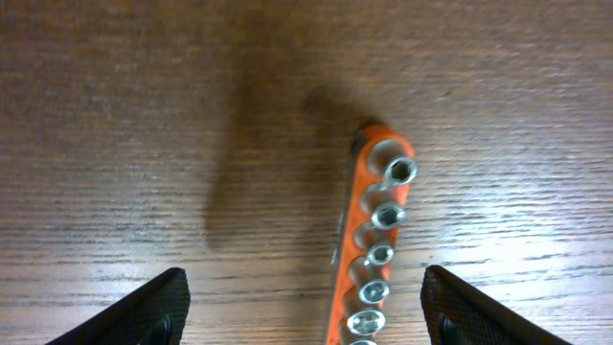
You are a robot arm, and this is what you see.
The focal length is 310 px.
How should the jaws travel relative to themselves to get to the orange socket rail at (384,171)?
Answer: Right: 20 millimetres, up: 38 millimetres, forward: 0 millimetres
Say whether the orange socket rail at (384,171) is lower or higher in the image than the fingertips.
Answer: Higher
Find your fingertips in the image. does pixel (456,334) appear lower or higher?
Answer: Lower
